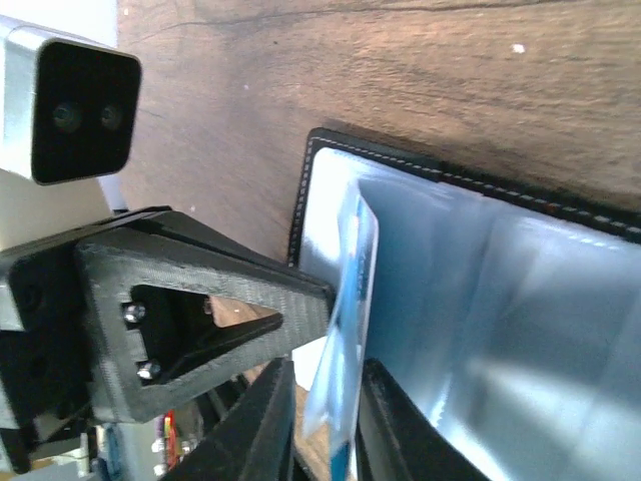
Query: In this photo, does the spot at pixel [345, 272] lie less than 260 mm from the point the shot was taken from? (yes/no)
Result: yes
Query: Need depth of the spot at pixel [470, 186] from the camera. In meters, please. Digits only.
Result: 0.094
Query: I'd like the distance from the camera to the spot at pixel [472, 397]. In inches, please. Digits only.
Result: 3.6
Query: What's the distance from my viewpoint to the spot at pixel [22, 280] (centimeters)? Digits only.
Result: 10.4
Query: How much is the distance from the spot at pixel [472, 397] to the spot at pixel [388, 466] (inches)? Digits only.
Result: 1.6
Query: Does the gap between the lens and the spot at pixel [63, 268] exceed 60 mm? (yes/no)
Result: yes
